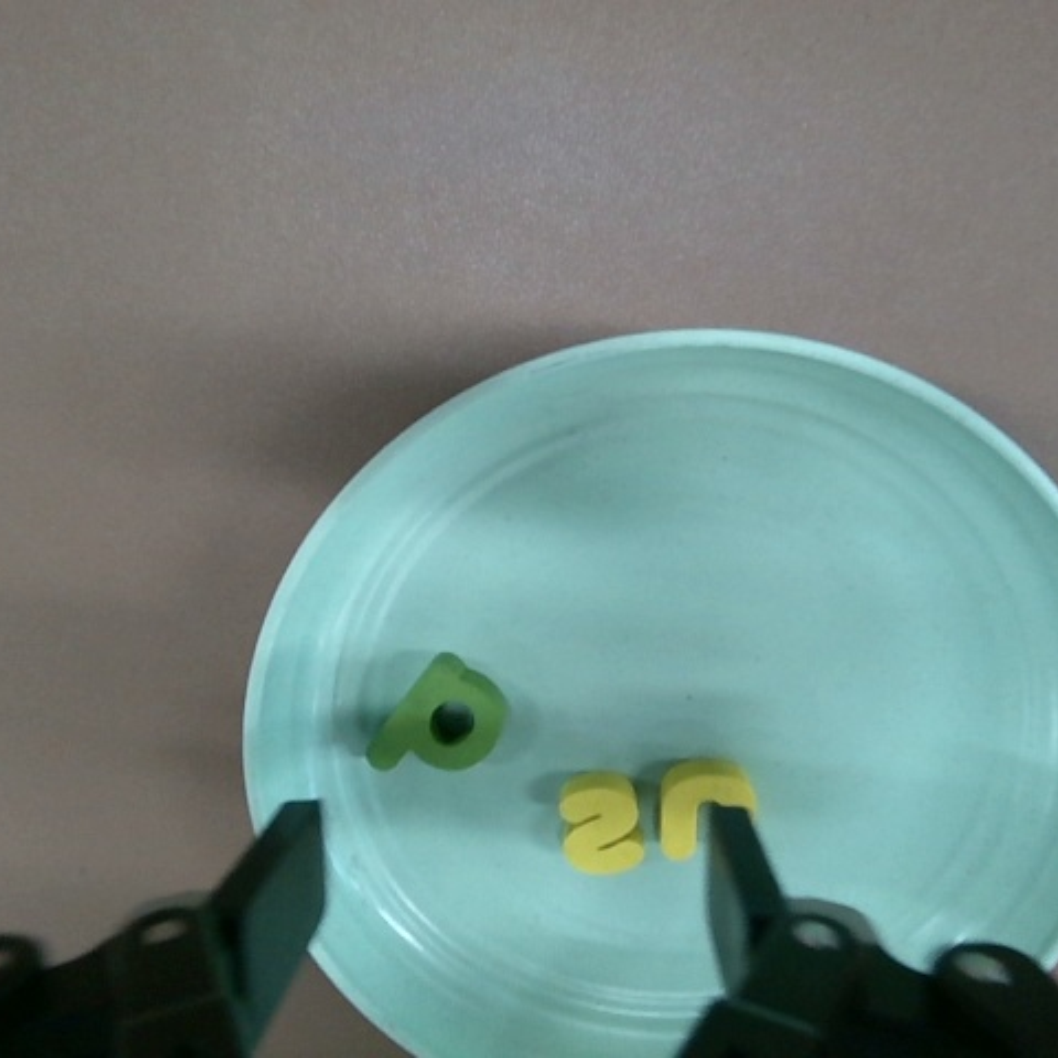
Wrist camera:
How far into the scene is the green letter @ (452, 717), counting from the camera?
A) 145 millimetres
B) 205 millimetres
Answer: B
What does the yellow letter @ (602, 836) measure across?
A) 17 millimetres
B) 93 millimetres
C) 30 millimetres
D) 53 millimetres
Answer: A
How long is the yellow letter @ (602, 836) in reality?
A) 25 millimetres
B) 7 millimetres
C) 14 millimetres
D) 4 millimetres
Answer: A
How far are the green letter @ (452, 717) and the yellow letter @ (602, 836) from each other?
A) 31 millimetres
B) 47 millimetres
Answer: B
